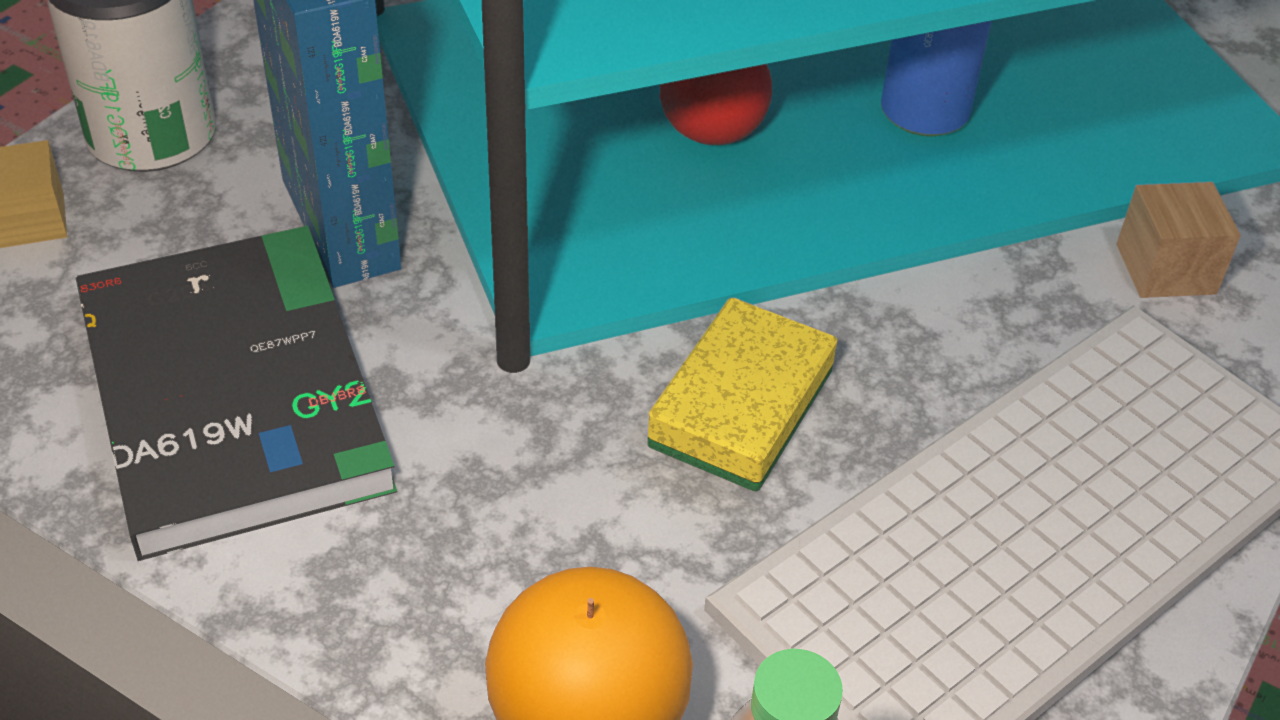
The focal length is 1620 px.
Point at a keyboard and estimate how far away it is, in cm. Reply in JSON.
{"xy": [1024, 535], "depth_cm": 74.2}
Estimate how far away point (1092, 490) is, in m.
0.763
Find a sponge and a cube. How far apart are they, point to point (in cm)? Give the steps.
Sponge: pixel (741, 393), depth ≈ 78.5 cm
Cube: pixel (1177, 239), depth ≈ 84.9 cm
Gap across the image ≈ 24.5 cm
Depth gap = 84.9 - 78.5 = 6.4 cm
Straight-line distance = √(gap across the image² + depth gap²) = √(24.5² + 6.4²) = 25.3 cm
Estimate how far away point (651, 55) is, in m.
0.730
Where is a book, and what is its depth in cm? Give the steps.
Location: (230, 392)
Opposite edges: (105, 418), (353, 353)
Size in the image = √((353 - 105)² + (418 - 353)²) = 256 px
True size ≈ 12.0 cm
Distance = focal length × true size / size in the image = 1620 × 12.0 / 256 = 75.9 cm
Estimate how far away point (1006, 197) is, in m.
0.915
